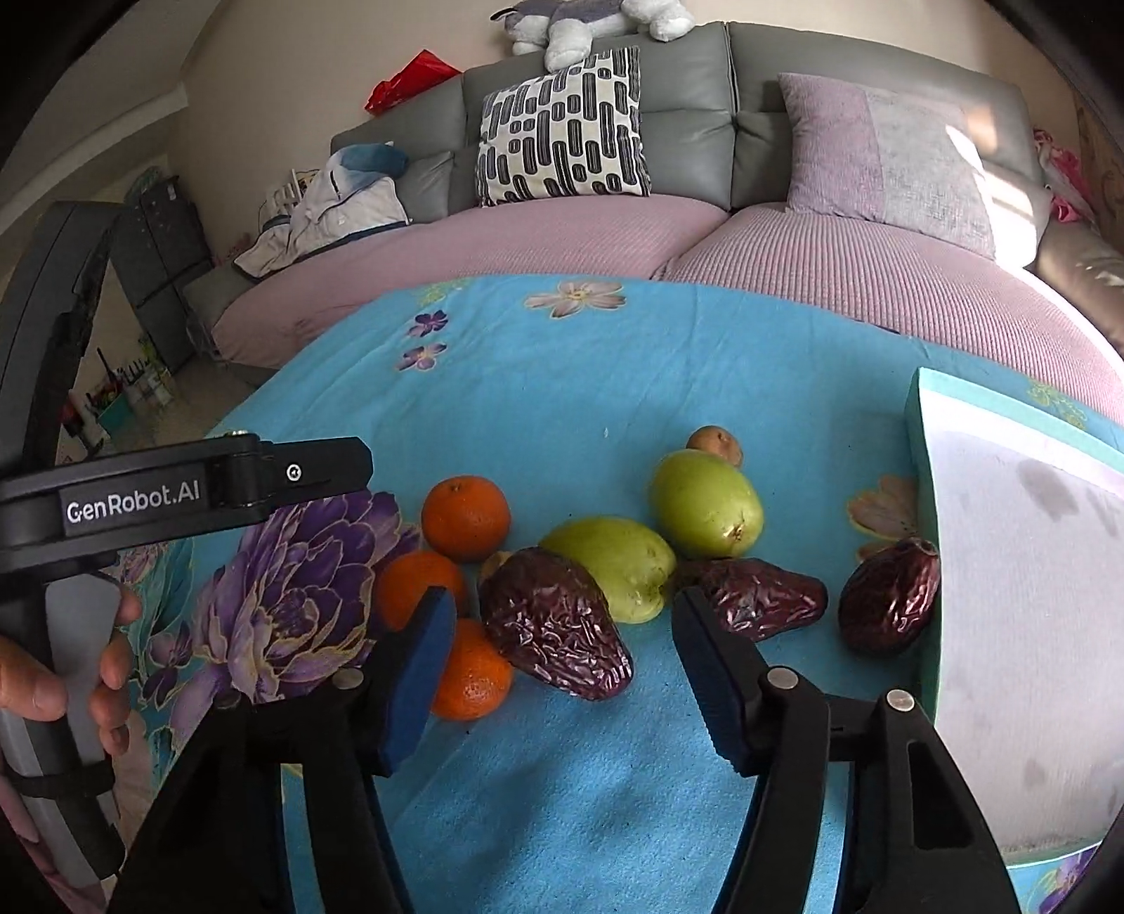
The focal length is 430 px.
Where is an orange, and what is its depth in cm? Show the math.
Pixel: (466, 515)
Opposite edges: (426, 497), (505, 537)
Span in pixels = √((505 − 426)² + (537 − 497)²) = 89 px
Real span ≈ 3.8 cm
Distance = focal length × real span ÷ span in pixels = 430 × 3.8 ÷ 89 = 18.4 cm
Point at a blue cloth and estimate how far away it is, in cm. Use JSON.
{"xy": [556, 388], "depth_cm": 25.7}
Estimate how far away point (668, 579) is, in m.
0.137
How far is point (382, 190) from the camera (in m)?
1.003
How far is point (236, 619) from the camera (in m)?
0.173
